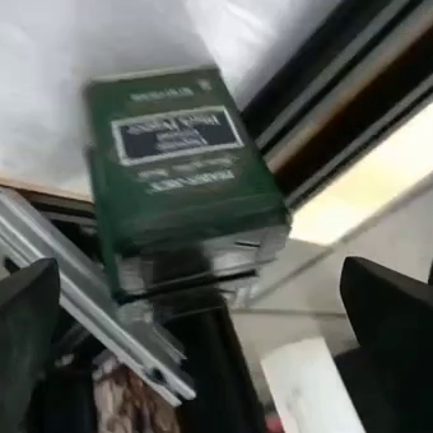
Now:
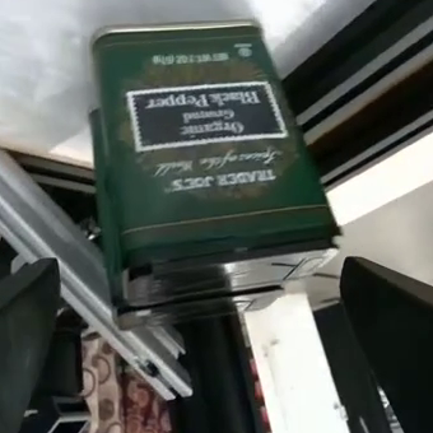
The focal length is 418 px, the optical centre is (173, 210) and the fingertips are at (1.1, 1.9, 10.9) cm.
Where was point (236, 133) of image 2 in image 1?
[200, 145]
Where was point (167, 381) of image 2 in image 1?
[172, 387]
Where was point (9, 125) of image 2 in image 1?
[20, 165]
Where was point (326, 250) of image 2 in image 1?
[280, 227]
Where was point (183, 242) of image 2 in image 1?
[163, 227]
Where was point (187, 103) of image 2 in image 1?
[160, 126]
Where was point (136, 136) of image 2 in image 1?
[121, 154]
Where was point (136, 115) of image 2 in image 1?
[120, 137]
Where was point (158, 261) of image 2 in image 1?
[144, 243]
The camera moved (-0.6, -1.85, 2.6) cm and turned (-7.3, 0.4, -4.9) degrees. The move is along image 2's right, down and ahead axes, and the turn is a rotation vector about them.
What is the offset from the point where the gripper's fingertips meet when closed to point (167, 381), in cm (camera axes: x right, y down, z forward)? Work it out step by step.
Same point in image 1: (172, 387)
Lens distortion: small
Corrected for the turn = (172, 387) rotated by (7.3, -0.4, 4.9) degrees = (157, 326)
Parallax in y = 326 - 381 = -55 px
Pixels from centre = 326 - 210 = 116 px
Depth = (focal length × move down - pixels from centre × move ahead) / parallax = (418 × (-1.85) - 116 × 2.6) / (-55) = (-773.3 - 301.6) / (-55) = -1074.9 / (-55) = 19.5 cm
Right of the camera = (x - centre x) × depth / focal length = (167 - 173) × 19.5 / 418 = -0.3 cm
Down from the camera = (y - centre y) × depth / focal length = (381 - 210) × 19.5 / 418 = 8.0 cm
From the fingertips = (right, down, depth) - fingertips = (-0.3, 8.0, 19.5) - (1.1, 1.9, 10.9) = (-1.4, 6.1, 8.6) cm
If I closed now, would that point be between the fingertips? no
